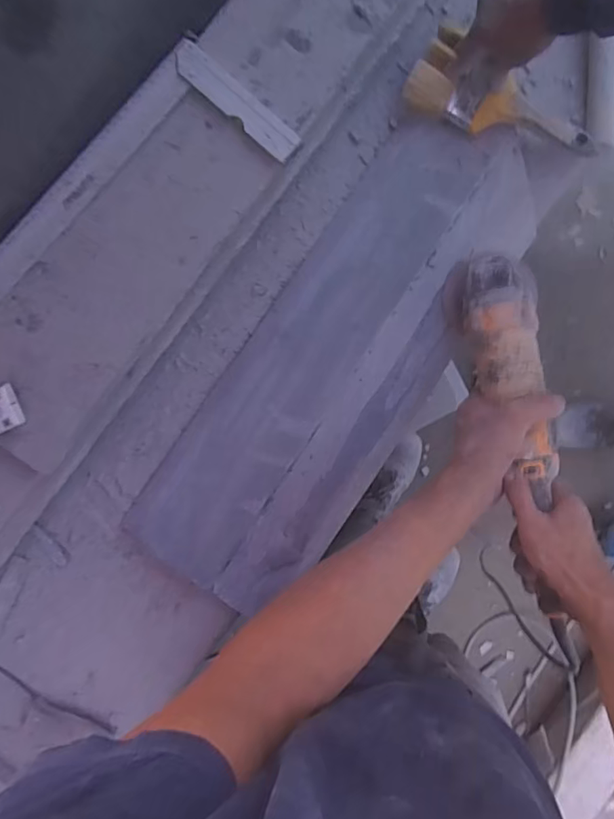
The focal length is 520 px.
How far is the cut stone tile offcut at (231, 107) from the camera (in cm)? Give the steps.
Opposite edges: (176, 48), (293, 152)
Physical size: about 16.5 cm
Apparent size = sqrt((293 - 176)^2 + (152 - 48)^2) = 157 px
Depth = focal length * physical size / apparent size = 520 * 16.5 / 157 = 54.6 cm
